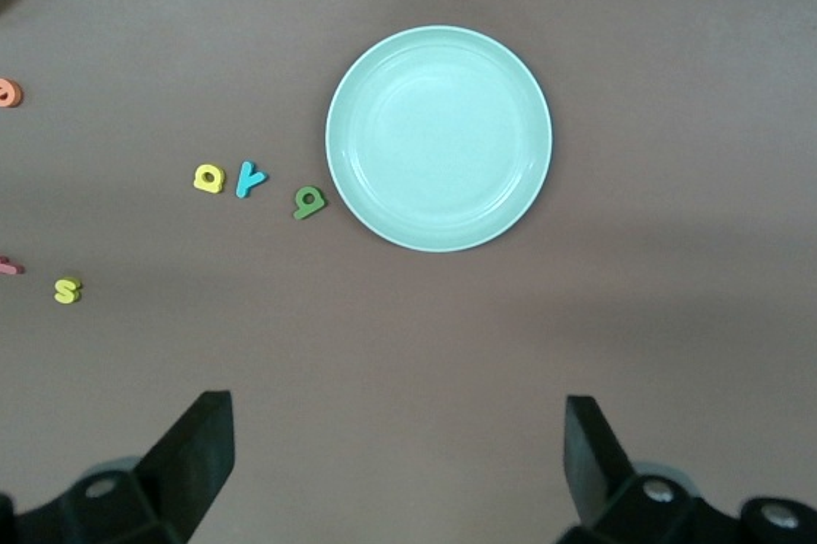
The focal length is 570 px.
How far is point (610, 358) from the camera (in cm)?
55.6
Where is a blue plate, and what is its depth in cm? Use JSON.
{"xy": [439, 120], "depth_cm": 51.1}
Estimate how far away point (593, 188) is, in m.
0.524
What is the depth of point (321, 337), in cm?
56.2
